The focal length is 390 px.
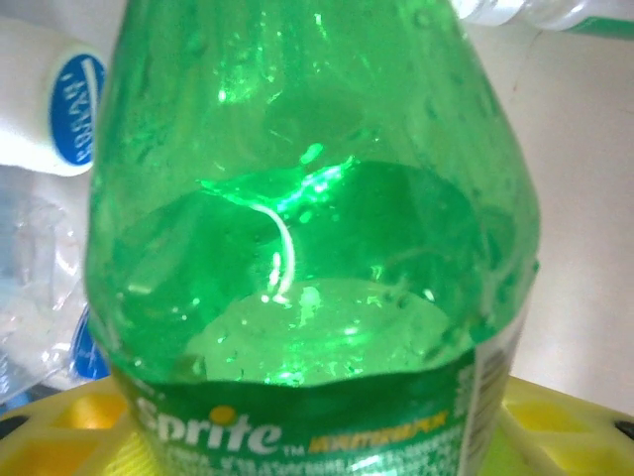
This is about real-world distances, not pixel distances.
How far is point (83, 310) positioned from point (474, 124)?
0.154 metres

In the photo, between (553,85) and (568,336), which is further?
(568,336)

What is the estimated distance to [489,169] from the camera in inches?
4.78

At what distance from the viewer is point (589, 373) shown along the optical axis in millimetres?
156

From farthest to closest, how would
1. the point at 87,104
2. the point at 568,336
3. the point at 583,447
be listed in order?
the point at 568,336
the point at 87,104
the point at 583,447

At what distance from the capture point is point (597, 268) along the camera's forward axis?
13.5 centimetres

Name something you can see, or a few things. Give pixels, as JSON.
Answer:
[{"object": "green Sprite bottle", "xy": [317, 218]}]

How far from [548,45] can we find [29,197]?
16.5 cm

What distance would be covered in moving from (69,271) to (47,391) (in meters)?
0.068

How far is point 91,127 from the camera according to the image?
0.089 metres

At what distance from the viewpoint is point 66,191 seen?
0.127m

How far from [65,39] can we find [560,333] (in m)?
0.178

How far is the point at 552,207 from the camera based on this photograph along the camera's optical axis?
0.411ft

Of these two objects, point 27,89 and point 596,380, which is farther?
point 596,380

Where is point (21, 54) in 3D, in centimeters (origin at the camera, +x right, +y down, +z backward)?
(-5.6, -3.5, -7.3)

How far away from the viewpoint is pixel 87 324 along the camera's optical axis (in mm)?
147

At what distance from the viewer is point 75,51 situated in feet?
0.259

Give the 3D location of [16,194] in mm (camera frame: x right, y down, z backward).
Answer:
(-99, -14, -128)
